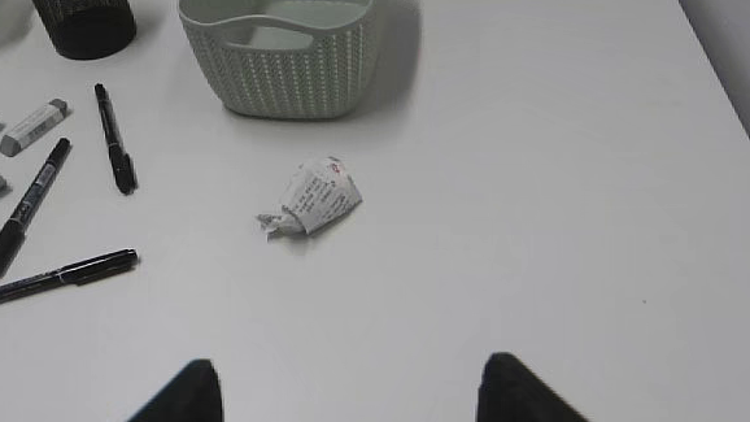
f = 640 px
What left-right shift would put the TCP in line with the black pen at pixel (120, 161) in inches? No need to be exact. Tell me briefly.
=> 7 inches left, approximately.
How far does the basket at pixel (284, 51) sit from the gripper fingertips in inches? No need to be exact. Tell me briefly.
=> It measures 15 inches.
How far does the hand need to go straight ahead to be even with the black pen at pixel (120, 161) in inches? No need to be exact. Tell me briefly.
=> 15 inches or so.
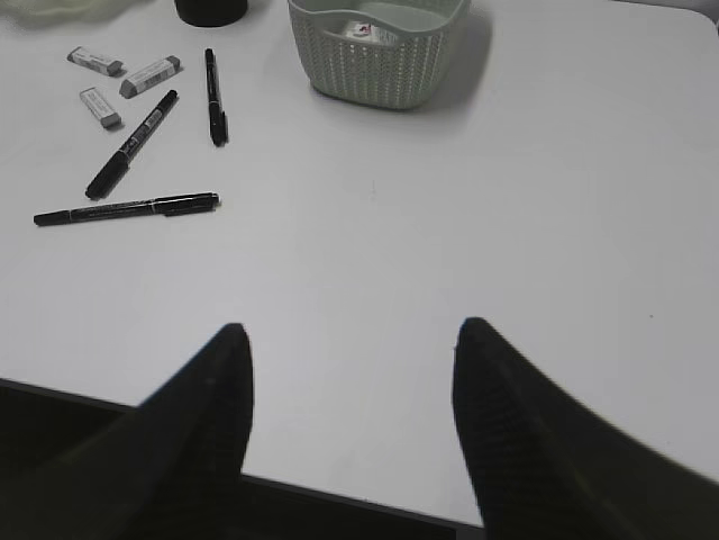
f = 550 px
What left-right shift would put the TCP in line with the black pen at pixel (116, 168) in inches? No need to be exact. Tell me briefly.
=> 7 inches left, approximately.
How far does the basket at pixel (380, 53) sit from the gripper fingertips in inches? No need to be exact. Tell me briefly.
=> It measures 15 inches.
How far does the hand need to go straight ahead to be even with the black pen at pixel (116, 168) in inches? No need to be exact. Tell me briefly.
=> 14 inches or so.
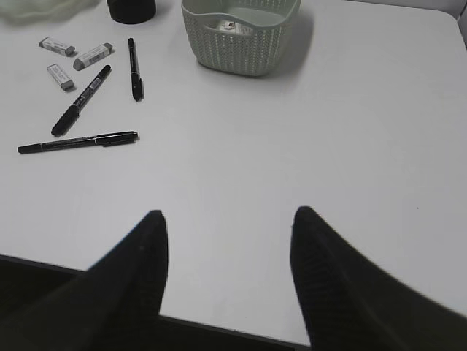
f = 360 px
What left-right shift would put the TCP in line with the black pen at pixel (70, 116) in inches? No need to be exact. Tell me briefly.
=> 8 inches left, approximately.
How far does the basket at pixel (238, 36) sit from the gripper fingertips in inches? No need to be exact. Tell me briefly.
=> It measures 15 inches.
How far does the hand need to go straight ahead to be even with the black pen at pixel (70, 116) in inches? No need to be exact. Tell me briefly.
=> 14 inches or so.
